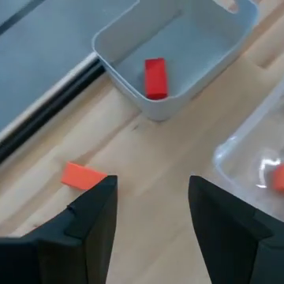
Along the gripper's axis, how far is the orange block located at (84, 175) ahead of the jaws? The orange block located at (84, 175) is 0.206 m ahead.
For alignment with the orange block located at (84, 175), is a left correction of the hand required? yes
